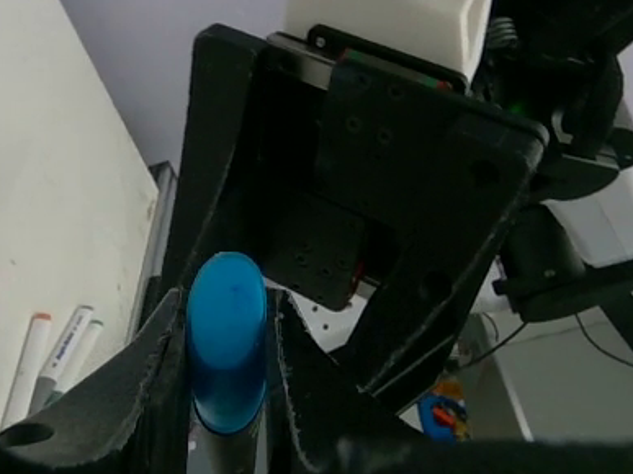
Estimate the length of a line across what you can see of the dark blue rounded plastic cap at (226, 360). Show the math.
Physical size ≈ 3.7 cm
Endpoints: (226, 252), (226, 433)
Size in pixels = 433 - 252 = 181 px
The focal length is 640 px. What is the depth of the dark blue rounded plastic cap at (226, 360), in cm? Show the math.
Distance from the camera = focal length × physical size / size in pixels = 640 × 3.7 / 181 = 13.1 cm
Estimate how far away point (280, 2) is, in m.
0.722
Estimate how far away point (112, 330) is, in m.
0.587
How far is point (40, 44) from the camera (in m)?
0.598
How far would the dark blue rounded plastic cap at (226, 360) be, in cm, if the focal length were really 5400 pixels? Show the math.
Distance from the camera = focal length × physical size / size in pixels = 5400 × 3.7 / 181 = 110.4 cm
